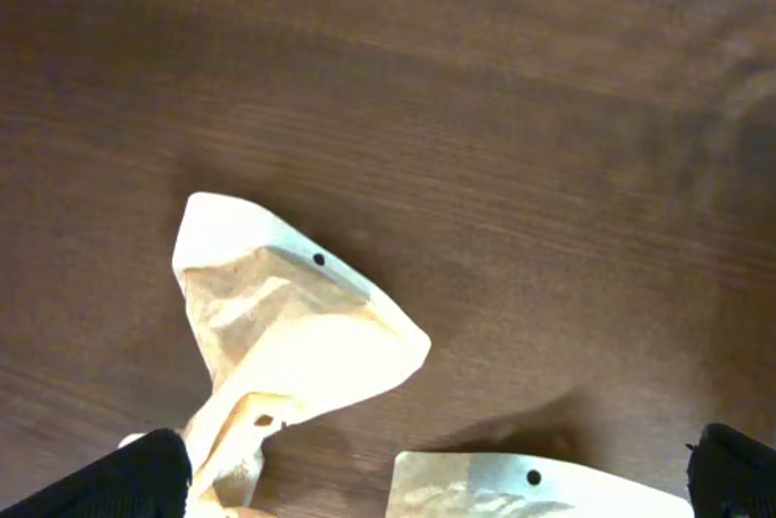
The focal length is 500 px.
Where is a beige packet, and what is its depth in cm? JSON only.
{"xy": [311, 344], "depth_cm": 24.9}
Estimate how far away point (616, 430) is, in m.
0.289
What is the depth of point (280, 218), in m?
0.305
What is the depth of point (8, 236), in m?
0.304
